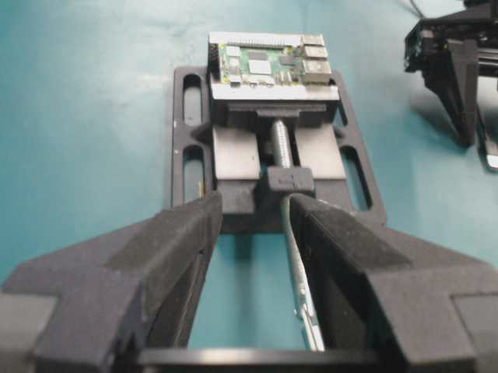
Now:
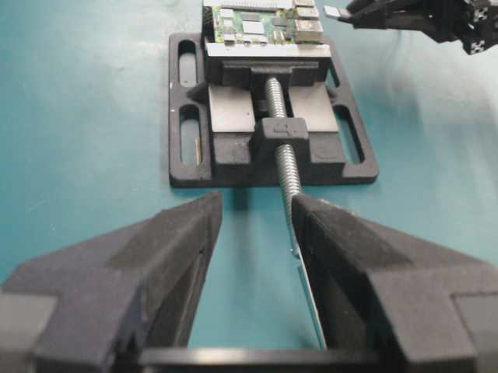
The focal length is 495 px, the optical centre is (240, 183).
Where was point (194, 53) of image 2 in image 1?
[199, 88]
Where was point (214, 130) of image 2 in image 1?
[218, 176]
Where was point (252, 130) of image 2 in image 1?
[257, 176]
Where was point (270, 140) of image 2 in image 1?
[275, 192]
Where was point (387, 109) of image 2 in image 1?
[395, 150]
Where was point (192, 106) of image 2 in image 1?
[196, 146]
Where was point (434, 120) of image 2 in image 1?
[444, 161]
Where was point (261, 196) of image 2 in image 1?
[264, 246]
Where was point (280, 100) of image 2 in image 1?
[286, 146]
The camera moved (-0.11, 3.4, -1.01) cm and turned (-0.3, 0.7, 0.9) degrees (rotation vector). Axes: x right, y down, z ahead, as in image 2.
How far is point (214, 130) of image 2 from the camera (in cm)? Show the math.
Match in image 1: (218, 176)
Lens distortion: small
With the camera's turn undone = (218, 176) rotated by (0.3, -0.7, -0.9) degrees = (212, 174)
Shift in y = 174 - 130 = 44 px
Pixels from centre = 174 - 183 = -9 px
Depth = (focal length * move down - pixels from centre * move ahead) / shift = (495 * 3.4 - (-9) * (-1.01)) / 44 = (1683 - 9.09) / 44 = 1673.91 / 44 = 38.0 cm
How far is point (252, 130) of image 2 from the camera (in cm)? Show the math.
Match in image 1: (257, 176)
Lens distortion: small
With the camera's turn undone = (257, 176) rotated by (0.3, -0.7, -0.9) degrees = (251, 173)
Shift in y = 173 - 130 = 43 px
Pixels from centre = 173 - 183 = -10 px
Depth = (focal length * move down - pixels from centre * move ahead) / shift = (495 * 3.4 - (-10) * (-1.01)) / 43 = (1683 - 10.1) / 43 = 1672.9 / 43 = 38.9 cm
